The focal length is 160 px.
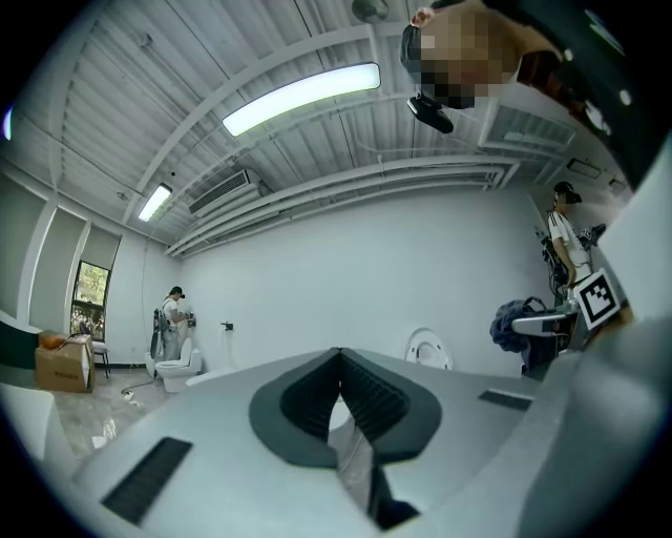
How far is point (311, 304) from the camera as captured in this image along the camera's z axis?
1730 mm

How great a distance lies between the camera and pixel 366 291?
1599mm

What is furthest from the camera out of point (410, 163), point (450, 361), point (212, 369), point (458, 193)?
point (212, 369)

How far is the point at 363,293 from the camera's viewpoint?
5.254 ft

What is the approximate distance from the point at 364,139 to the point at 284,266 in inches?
68.80

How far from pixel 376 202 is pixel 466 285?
4.521 ft

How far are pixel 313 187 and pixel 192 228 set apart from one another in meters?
2.415

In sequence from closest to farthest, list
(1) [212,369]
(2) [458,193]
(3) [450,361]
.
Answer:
(3) [450,361] → (2) [458,193] → (1) [212,369]

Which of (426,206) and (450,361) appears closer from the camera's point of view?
(450,361)

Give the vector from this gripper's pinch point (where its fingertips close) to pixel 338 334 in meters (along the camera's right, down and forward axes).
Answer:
(0.007, 0.615, 1.451)

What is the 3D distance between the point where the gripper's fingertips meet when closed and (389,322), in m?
1.506

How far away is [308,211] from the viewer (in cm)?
194.7

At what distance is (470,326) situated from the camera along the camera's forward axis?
1.213 m

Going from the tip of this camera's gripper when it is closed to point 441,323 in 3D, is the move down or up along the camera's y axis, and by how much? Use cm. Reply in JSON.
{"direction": "down", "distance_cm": 45.5}

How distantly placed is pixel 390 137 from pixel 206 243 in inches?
135.43

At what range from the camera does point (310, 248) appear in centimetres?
192.8

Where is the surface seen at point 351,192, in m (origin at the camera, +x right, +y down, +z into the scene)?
(0.171, -0.937, 1.818)

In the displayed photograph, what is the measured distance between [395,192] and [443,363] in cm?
190.1

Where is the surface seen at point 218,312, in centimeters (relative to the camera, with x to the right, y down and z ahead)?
(-186.4, 67.9, 212.6)

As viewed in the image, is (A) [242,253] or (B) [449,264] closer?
(B) [449,264]

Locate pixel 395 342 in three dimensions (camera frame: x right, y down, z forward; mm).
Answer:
(556, 693, 1393)

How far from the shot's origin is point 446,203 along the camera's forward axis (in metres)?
1.589

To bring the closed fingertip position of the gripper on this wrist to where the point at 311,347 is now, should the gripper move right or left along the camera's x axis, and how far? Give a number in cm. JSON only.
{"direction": "left", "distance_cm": 28.6}

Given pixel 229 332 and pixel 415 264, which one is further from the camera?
pixel 229 332

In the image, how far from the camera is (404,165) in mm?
1337

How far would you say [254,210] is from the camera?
191.9cm

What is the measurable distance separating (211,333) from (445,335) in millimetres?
3181
